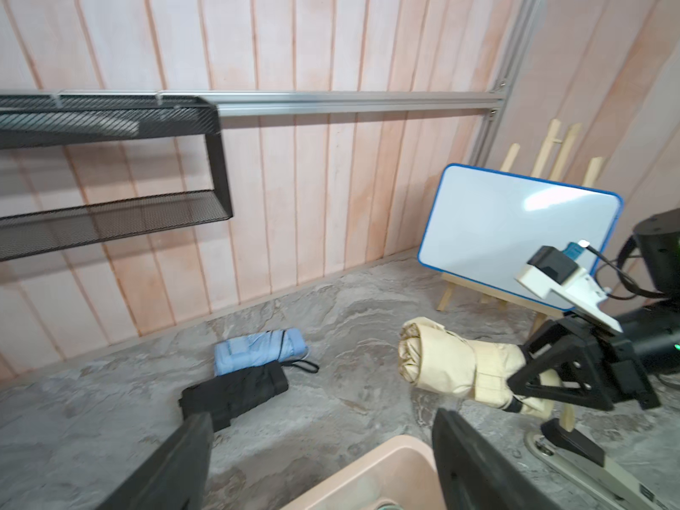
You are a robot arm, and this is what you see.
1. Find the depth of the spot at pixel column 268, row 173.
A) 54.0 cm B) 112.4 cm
A) 54.0 cm
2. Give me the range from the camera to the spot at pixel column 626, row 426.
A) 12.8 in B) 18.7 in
B) 18.7 in
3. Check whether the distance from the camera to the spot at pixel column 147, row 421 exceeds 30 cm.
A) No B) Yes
B) Yes
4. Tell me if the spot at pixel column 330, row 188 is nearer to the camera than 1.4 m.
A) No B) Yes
B) Yes
